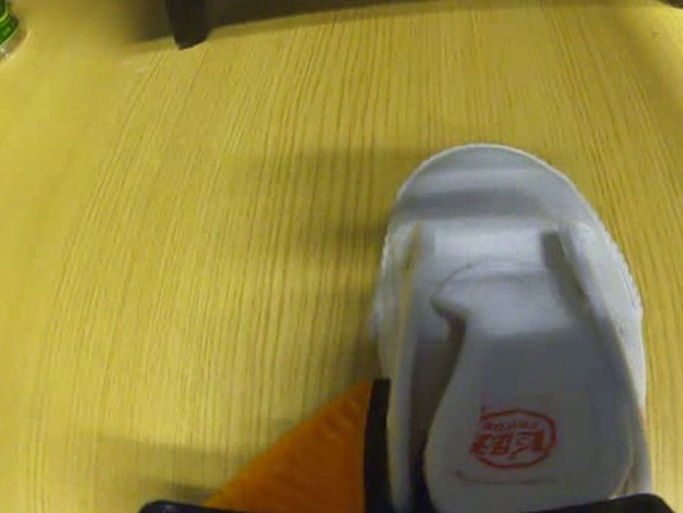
Of the two, the wooden table at <102, 252> and point <306, 19>, the farther is point <306, 19>.
The camera is separated from point <209, 43> by 276 millimeters.
Measured from the camera, point <338, 59> is 249 millimeters away.
